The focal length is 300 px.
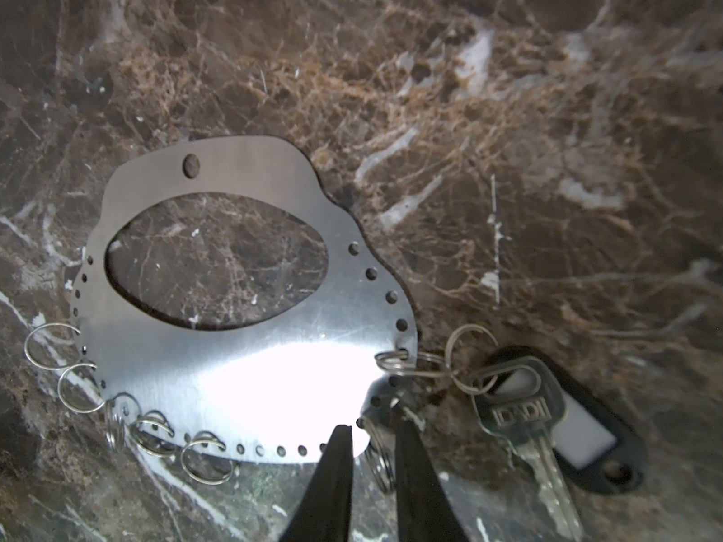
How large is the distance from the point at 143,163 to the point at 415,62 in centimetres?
11.6

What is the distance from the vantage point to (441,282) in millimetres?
94

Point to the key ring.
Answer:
[208,481]

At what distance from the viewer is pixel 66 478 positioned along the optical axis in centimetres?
18.2

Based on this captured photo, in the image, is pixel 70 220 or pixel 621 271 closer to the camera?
pixel 621 271

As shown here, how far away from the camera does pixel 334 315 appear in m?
0.11

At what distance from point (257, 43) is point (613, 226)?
0.408 feet

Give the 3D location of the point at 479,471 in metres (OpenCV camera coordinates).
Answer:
(0.038, 0.061, 0.097)

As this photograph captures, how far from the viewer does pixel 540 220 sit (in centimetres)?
8.3

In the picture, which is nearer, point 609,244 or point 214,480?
point 609,244

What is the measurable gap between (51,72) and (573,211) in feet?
0.73

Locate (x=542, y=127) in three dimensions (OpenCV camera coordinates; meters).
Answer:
(0.049, -0.036, 0.080)

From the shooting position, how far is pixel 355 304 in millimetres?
104

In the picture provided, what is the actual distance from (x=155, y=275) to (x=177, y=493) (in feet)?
0.32

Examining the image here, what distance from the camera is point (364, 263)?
0.10m

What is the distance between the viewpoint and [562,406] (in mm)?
84

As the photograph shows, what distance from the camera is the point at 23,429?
0.19m

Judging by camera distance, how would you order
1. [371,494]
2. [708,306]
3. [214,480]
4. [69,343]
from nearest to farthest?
[708,306] < [371,494] < [214,480] < [69,343]
